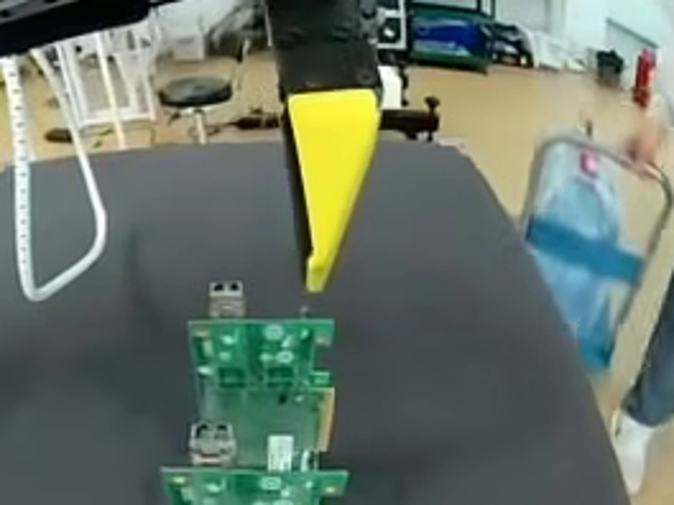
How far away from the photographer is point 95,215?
22.48 inches

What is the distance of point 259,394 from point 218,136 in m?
2.536

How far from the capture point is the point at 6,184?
2.111ft

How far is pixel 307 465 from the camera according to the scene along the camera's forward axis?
29.1cm

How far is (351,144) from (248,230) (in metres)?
0.456

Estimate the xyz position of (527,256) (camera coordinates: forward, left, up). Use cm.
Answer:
(54.3, -20.2, 0.4)

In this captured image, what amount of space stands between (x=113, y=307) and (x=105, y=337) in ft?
0.133

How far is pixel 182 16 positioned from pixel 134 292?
3692 millimetres

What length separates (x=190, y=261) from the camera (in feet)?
1.658

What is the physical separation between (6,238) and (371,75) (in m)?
0.572

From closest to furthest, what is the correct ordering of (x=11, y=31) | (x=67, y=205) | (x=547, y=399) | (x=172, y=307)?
1. (x=11, y=31)
2. (x=547, y=399)
3. (x=172, y=307)
4. (x=67, y=205)

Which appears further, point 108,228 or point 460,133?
point 460,133

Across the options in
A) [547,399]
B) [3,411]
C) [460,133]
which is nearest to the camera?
[3,411]

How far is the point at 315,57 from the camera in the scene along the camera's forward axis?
11.2cm

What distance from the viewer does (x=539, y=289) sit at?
0.502 metres

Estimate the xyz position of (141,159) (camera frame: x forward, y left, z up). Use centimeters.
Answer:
(68.7, 25.3, 13.1)

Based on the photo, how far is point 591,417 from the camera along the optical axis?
15.08 inches

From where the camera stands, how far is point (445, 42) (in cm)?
362.9

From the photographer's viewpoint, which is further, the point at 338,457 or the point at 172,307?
the point at 172,307

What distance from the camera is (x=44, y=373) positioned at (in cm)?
37.7

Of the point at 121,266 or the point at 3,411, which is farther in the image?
the point at 121,266

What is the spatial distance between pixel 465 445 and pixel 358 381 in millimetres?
95

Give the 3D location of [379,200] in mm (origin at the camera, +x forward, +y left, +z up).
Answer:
(612, -49, 59)
